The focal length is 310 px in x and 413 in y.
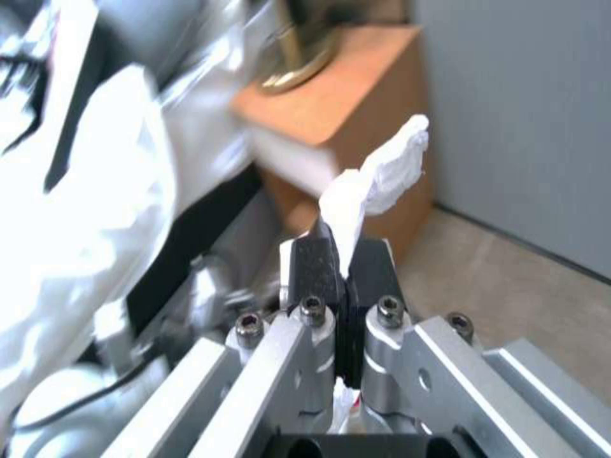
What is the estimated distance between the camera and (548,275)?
742 mm

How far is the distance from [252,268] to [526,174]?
804mm

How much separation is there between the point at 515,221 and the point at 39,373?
1.202m

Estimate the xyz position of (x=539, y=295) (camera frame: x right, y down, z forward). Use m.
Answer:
(0.553, 0.118, 0.726)

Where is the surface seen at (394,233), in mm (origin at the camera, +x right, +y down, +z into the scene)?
(231, 9, 806)

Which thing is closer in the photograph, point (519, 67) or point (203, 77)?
point (519, 67)

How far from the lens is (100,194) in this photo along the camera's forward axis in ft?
2.185

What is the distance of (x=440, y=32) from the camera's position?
64.5cm

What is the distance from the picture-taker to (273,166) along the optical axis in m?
0.855

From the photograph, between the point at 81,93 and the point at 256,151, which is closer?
the point at 81,93

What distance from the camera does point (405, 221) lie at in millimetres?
830

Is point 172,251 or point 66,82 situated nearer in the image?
point 66,82

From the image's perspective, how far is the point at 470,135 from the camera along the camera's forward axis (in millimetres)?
737

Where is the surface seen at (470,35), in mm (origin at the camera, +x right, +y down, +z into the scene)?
(323, -285, 603)

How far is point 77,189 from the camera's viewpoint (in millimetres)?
656

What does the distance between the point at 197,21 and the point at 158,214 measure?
375 mm

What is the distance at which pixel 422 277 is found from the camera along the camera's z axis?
33.61 inches

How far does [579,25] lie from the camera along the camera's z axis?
1.559 ft

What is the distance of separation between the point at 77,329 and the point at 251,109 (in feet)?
1.918

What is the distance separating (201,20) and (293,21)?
23.4 centimetres

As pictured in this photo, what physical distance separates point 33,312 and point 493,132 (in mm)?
1055
